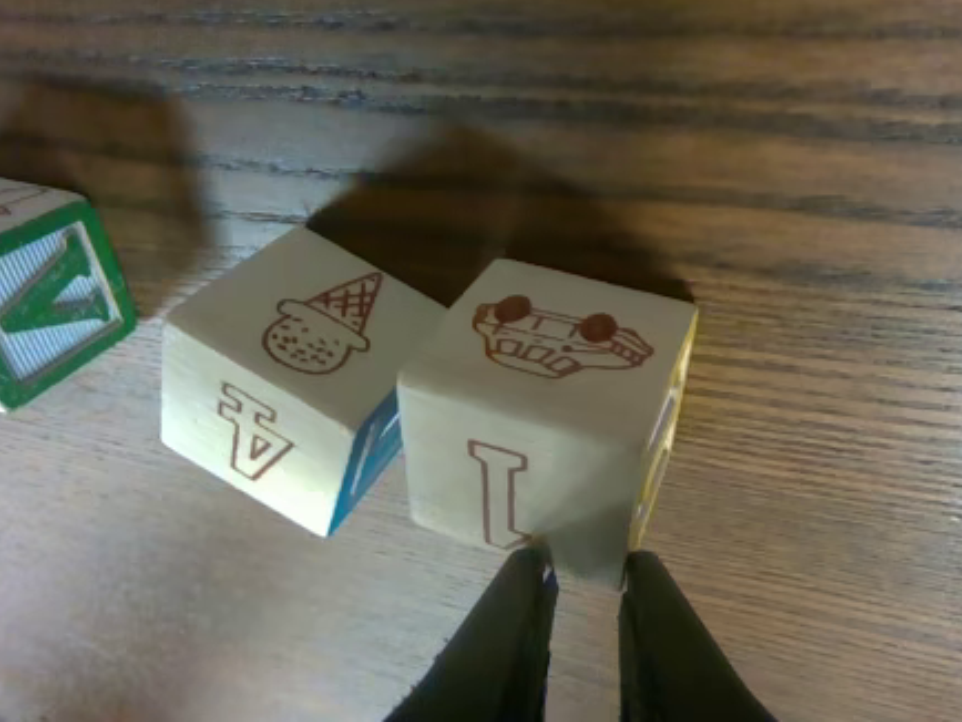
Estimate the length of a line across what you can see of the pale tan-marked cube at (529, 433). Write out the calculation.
Physical size ≈ 3.7 cm
Edges: (502, 548), (568, 274)
Size in pixels = √((568 − 502)² + (548 − 274)²) = 282 px
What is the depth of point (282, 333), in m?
0.10
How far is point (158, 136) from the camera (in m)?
0.12
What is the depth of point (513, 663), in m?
0.06
